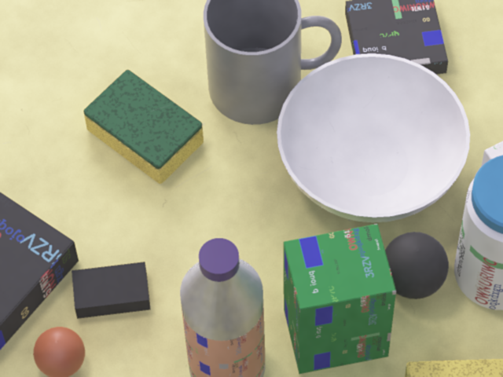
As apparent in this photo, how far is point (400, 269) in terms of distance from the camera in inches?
55.61

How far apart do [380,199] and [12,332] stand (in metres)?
0.34

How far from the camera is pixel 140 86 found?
5.016 feet

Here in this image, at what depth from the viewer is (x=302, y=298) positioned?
1318 mm

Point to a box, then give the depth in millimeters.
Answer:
(338,298), 1318 millimeters

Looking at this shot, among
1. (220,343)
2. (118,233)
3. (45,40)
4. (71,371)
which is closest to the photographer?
(220,343)

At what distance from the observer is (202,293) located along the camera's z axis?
1278 millimetres

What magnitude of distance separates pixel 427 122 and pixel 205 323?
0.34m

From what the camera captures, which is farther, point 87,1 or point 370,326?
point 87,1

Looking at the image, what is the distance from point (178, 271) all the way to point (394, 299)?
22.4 cm

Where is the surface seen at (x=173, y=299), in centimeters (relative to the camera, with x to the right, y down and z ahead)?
(-6.7, 9.5, 145.7)

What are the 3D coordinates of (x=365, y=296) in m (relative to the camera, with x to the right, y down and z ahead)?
(0.088, 0.084, 1.318)

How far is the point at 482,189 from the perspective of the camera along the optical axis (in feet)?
4.40

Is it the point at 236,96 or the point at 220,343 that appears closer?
the point at 220,343

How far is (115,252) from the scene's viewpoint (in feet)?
4.86

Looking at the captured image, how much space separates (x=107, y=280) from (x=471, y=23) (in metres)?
0.43

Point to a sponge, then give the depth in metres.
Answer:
(144,126), 1.507 metres

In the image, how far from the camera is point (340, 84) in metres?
1.53

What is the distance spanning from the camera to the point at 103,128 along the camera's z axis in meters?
1.51
